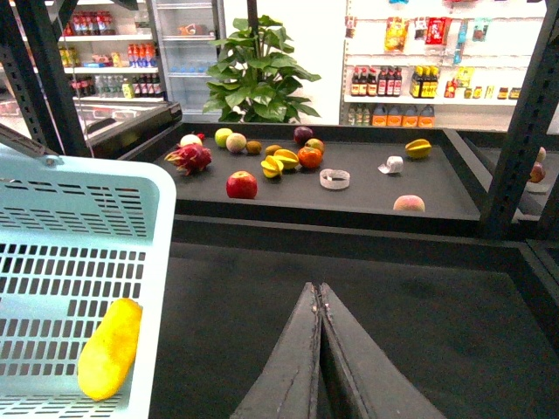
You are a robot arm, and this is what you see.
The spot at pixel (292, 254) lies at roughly 831 mm from the camera.
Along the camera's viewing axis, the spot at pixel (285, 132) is 1559 mm out.
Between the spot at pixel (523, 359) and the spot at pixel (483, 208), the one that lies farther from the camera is the spot at pixel (483, 208).
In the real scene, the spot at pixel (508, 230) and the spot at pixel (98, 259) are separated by 879 mm, point to point.
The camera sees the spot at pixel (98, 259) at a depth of 519 mm.
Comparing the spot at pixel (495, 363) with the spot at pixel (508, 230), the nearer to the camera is the spot at pixel (495, 363).
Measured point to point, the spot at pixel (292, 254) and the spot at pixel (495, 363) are 446 mm apart.
